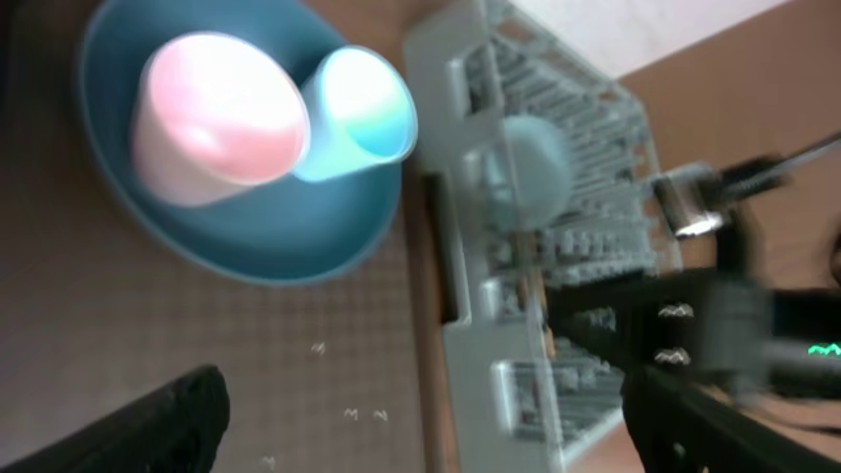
Q1. From the wrist camera's view, which side of the light blue cup seen at 358,97 faces toward the gripper: left or right?
A1. Right.

Q2. To tap the light blue cup seen at 358,97 on the edge nearest to the gripper, which edge should the gripper aim for, right or left as seen by the camera?
A2. Right.

Q3. Measuring x from the photo's centre, increasing to the left, is the blue plate seen at 293,231's horizontal error negative or positive?
A3. Positive.

Q4. Which side of the image has the blue plate seen at 293,231 in it, left or right?
A4. Left.

